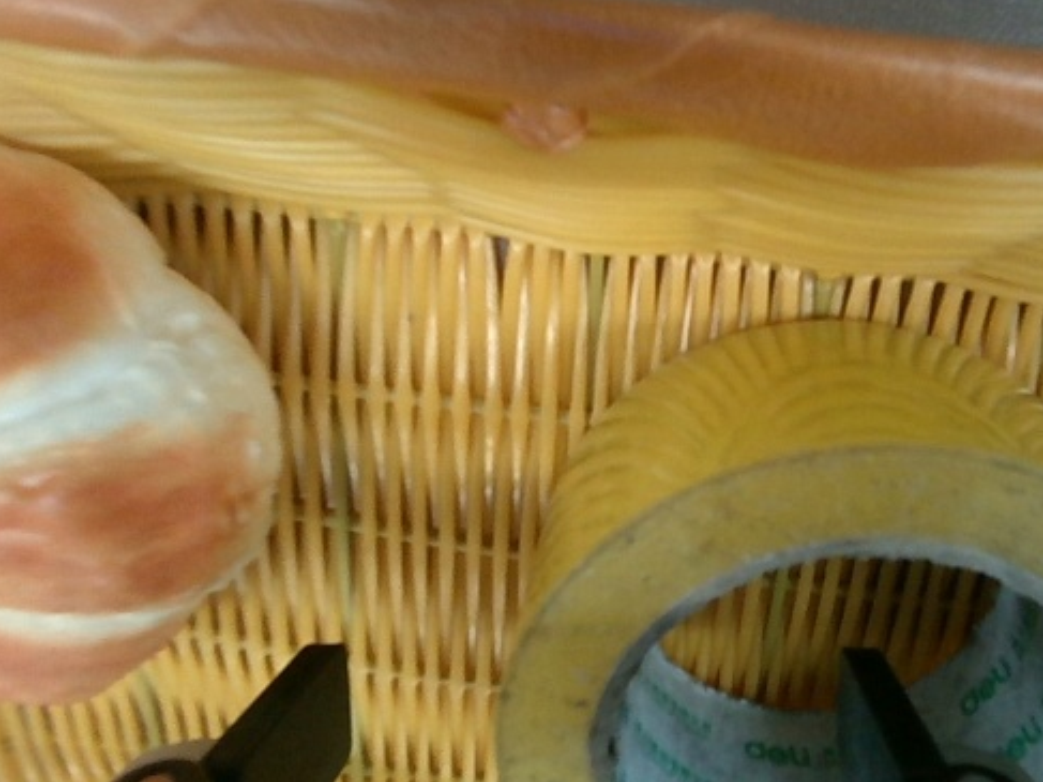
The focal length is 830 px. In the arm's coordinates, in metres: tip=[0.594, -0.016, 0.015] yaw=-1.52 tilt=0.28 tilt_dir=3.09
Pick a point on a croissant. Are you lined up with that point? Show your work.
Croissant: pixel (82, 416)
Where the gripper would land: (593, 695)
Error right in the picture ≈ -0.064 m
Error up in the picture ≈ 0.073 m
Picture right, in the arm's axes = (cos(yaw), sin(yaw)) = (cos(-1.52), sin(-1.52)) = (0.051, -0.999)
Picture up, in the arm's axes = (-sin(yaw), cos(yaw)) = (0.999, 0.051)
Move = error right × picture right + error up × picture up = -0.064 × (0.051, -0.999) + 0.073 × (0.999, 0.051) = (0.070, 0.068) m
Goal = tip + move = (0.594, -0.016) + (0.070, 0.068) = (0.664, 0.052) m
Distance to move = √(0.070² + 0.068²) = 0.098 m
Lined up (within 0.02 m)? 0.098 ≥ 0.02, so no
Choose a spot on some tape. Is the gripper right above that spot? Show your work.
Tape: pixel (874, 416)
Where the gripper would land: (593, 695)
Error right in the picture ≈ 0.045 m
Error up in the picture ≈ 0.071 m
Picture right, in the arm's axes = (cos(yaw), sin(yaw)) = (cos(-1.52), sin(-1.52)) = (0.051, -0.999)
Picture up, in the arm's axes = (-sin(yaw), cos(yaw)) = (0.999, 0.051)
Move = error right × picture right + error up × picture up = 0.045 × (0.051, -0.999) + 0.071 × (0.999, 0.051) = (0.073, -0.041) m
Goal = tip + move = (0.594, -0.016) + (0.073, -0.041) = (0.667, -0.057) m
Distance to move = √(0.073² + (-0.041)²) = 0.084 m
Lined up (within 0.02 m)? 0.084 ≥ 0.02, so no
